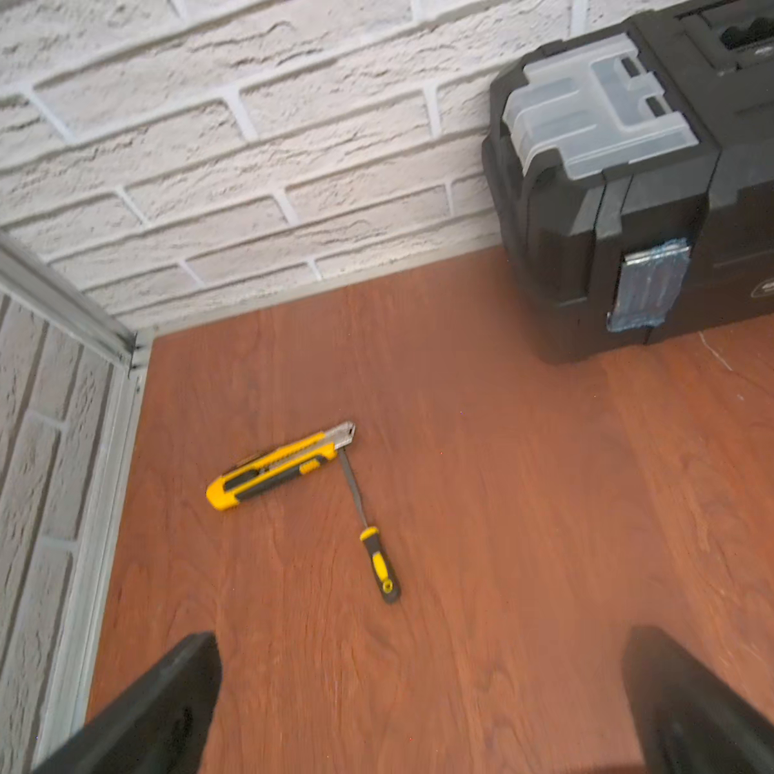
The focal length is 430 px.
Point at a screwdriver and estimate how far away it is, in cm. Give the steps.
Pixel: (386, 578)
Endpoints: (339, 454), (394, 602)
Size in the image = sqrt((394 - 339)**2 + (602 - 454)**2) = 158 px
Real size ~ 14.1 cm
Depth = focal length * real size / size in the image = 430 * 14.1 / 158 = 38.4 cm
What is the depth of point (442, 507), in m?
0.40
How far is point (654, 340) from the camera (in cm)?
41.3
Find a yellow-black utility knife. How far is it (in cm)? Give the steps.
Pixel: (265, 471)
Endpoints: (207, 497), (354, 431)
Size in the image = sqrt((354 - 207)**2 + (497 - 431)**2) = 161 px
Real size ~ 15.8 cm
Depth = focal length * real size / size in the image = 430 * 15.8 / 161 = 42.2 cm
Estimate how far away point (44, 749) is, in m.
0.38
